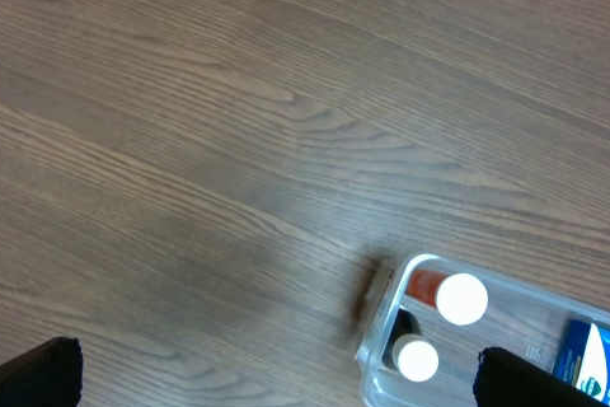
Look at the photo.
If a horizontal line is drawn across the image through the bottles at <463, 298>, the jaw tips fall below it.
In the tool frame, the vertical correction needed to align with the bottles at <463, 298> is 9.9 cm down.
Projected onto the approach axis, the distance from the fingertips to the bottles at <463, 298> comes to 15.4 cm.
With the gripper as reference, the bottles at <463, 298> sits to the right.
